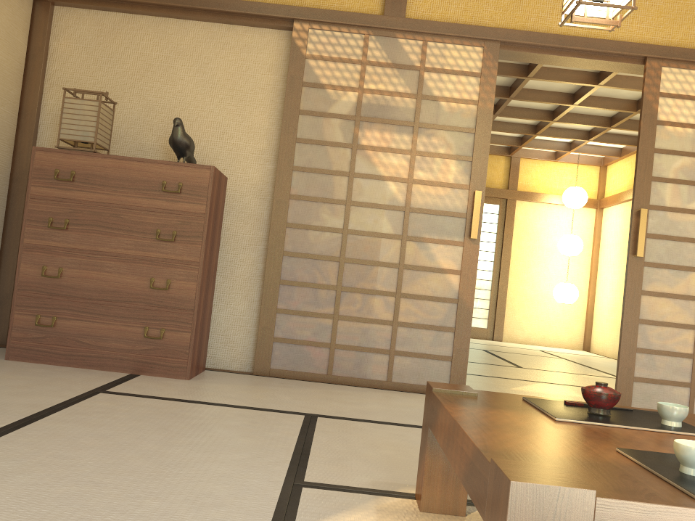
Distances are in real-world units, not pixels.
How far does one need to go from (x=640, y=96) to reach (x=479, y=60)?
387cm

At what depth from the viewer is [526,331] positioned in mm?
10023

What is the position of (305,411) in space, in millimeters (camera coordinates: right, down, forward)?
(-197, 712, 3047)

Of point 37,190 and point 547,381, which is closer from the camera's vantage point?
point 37,190

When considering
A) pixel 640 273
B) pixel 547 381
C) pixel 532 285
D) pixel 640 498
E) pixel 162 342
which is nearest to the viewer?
pixel 640 498

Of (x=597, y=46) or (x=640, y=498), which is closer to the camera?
(x=640, y=498)

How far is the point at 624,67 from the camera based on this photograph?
419 cm

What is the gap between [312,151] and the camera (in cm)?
406

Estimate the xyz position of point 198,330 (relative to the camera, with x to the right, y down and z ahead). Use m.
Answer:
(-0.84, 0.39, 3.62)

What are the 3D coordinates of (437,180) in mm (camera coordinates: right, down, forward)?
(570, -506, 4058)

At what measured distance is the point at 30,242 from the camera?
3554mm

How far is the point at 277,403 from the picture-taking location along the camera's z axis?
3145 millimetres

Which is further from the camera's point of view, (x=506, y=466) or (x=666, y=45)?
(x=666, y=45)

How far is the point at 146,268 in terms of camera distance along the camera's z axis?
3.55m

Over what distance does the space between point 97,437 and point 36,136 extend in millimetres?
2674

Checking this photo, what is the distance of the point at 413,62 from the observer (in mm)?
4090

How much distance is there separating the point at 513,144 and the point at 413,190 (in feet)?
19.2

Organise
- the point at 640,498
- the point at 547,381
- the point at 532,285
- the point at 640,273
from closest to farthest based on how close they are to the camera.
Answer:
the point at 640,498
the point at 640,273
the point at 547,381
the point at 532,285

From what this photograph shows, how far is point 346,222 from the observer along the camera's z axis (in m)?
4.04

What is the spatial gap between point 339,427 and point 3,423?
1290 millimetres

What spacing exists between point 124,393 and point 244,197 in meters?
1.60

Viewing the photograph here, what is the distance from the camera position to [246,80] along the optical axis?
13.7ft

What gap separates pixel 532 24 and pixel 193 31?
87.4 inches
